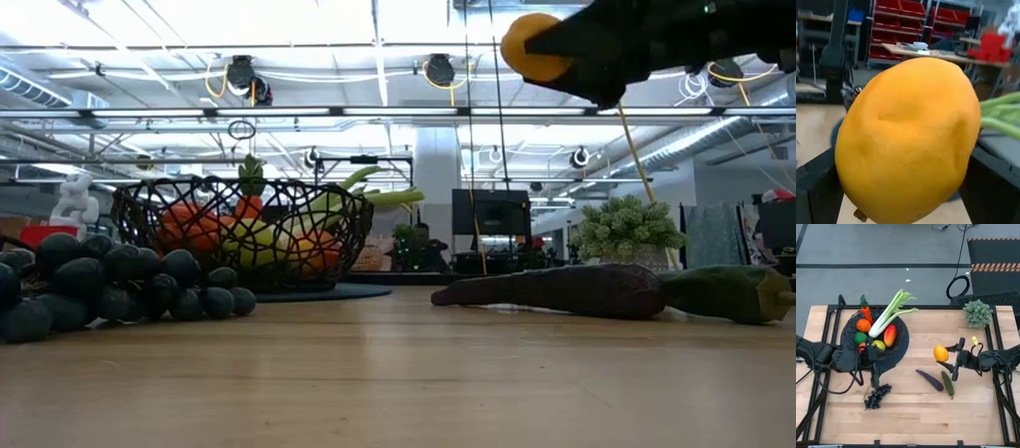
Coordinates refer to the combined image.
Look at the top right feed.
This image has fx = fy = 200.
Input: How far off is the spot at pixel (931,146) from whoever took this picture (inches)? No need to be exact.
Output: 3 inches
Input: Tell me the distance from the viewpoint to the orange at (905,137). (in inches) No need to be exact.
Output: 3 inches
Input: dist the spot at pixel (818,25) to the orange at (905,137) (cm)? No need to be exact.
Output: 392 centimeters
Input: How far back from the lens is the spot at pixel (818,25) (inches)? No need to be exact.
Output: 131 inches
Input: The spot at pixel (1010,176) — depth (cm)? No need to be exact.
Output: 7 centimeters
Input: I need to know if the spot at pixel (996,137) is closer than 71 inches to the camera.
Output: no
